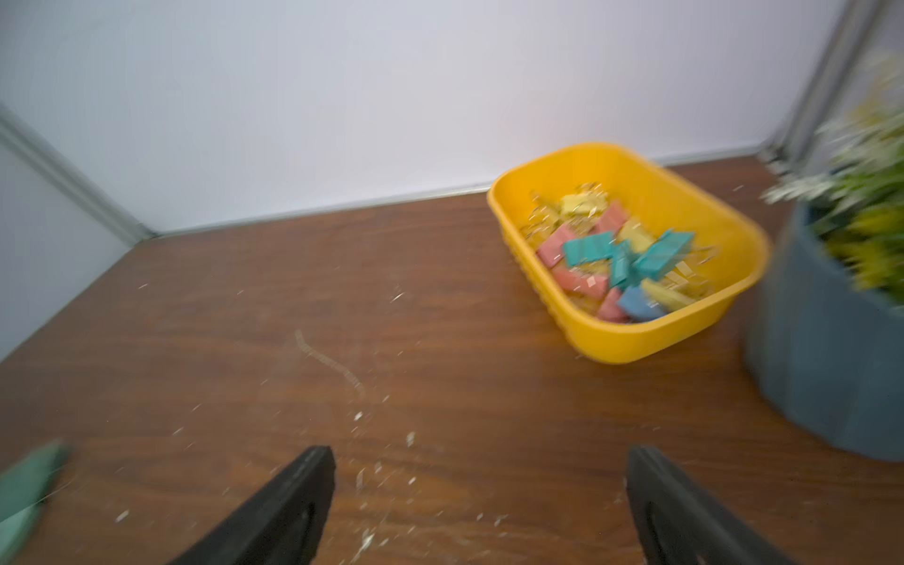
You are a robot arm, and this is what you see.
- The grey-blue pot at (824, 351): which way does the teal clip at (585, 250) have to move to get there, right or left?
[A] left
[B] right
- B
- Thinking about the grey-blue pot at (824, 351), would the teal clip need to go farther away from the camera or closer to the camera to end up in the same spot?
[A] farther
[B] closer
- B
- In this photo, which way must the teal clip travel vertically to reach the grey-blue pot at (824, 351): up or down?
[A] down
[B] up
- A
